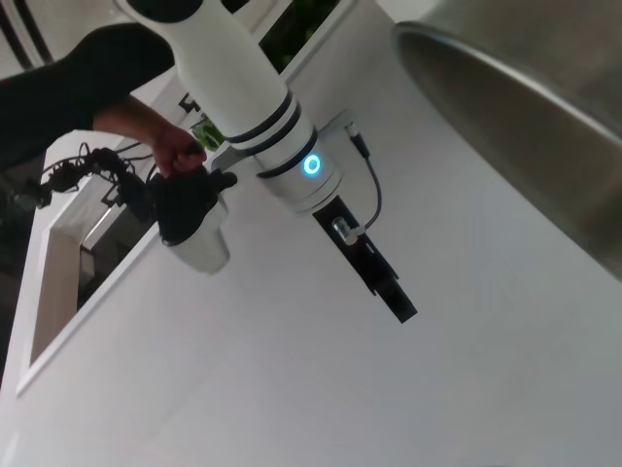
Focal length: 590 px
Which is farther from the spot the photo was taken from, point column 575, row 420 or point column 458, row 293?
Point column 458, row 293
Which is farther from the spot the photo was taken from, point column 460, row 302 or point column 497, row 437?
Point column 460, row 302
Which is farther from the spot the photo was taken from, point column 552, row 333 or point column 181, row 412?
Point column 181, row 412
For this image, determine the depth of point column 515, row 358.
Approximately 0.562 meters
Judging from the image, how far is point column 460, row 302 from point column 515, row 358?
Approximately 0.080 meters
